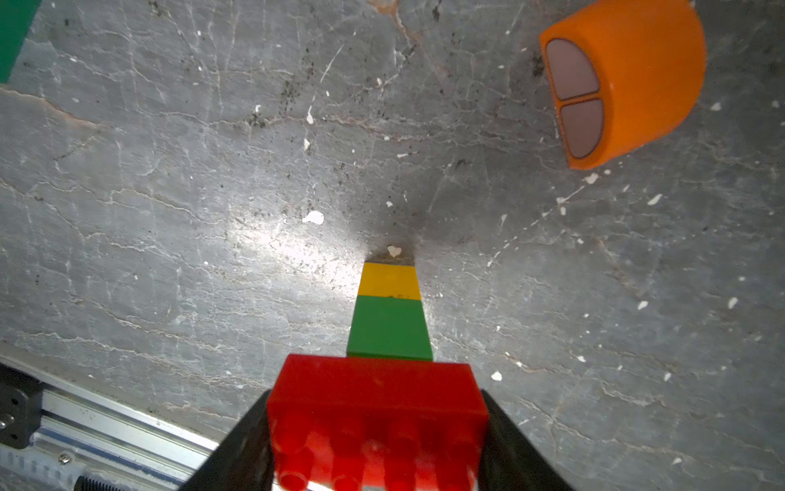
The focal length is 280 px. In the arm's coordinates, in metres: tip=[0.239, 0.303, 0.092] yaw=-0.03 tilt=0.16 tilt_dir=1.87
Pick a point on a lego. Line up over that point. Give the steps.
Lego: at (385, 423)
Going straight down, the gripper lands at: (379, 403)
Error right in the picture ≈ 0.002 m
Error up in the picture ≈ 0.009 m, after correcting for the viewing angle (in raw pixels, the point is below the landing spot)
Picture right, in the arm's axes = (cos(yaw), sin(yaw)) = (cos(-0.03), sin(-0.03)) = (1.000, -0.030)
Picture up, in the arm's axes = (-sin(yaw), cos(yaw)) = (0.030, 1.000)
Move = error right × picture right + error up × picture up = 0.002 × (1.000, -0.030) + 0.009 × (0.030, 1.000) = (0.002, 0.009) m
Goal = tip + move = (0.239, 0.303) + (0.002, 0.009) = (0.241, 0.312) m
Length of the move = √(0.002² + 0.009²) = 0.009 m
Lined up already (within 0.02 m)? 0.009 < 0.02, so yes
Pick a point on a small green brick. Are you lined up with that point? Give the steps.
Small green brick: at (388, 333)
Going straight down, the gripper lands at: (379, 403)
Error right in the picture ≈ 0.002 m
Error up in the picture ≈ 0.013 m
Picture right, in the arm's axes = (cos(yaw), sin(yaw)) = (cos(-0.03), sin(-0.03)) = (1.000, -0.030)
Picture up, in the arm's axes = (-sin(yaw), cos(yaw)) = (0.030, 1.000)
Move = error right × picture right + error up × picture up = 0.002 × (1.000, -0.030) + 0.013 × (0.030, 1.000) = (0.002, 0.013) m
Goal = tip + move = (0.239, 0.303) + (0.002, 0.013) = (0.241, 0.316) m
Length of the move = √(0.002² + 0.013²) = 0.013 m
Lined up (within 0.02 m)? 0.013 < 0.02, so yes
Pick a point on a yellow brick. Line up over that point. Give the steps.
Yellow brick: at (388, 280)
Going straight down, the gripper lands at: (379, 403)
Error right in the picture ≈ 0.001 m
Error up in the picture ≈ 0.016 m
Picture right, in the arm's axes = (cos(yaw), sin(yaw)) = (cos(-0.03), sin(-0.03)) = (1.000, -0.030)
Picture up, in the arm's axes = (-sin(yaw), cos(yaw)) = (0.030, 1.000)
Move = error right × picture right + error up × picture up = 0.001 × (1.000, -0.030) + 0.016 × (0.030, 1.000) = (0.001, 0.016) m
Goal = tip + move = (0.239, 0.303) + (0.001, 0.016) = (0.240, 0.319) m
Length of the move = √(0.001² + 0.016²) = 0.016 m
Lined up already (within 0.02 m)? 0.016 < 0.02, so yes
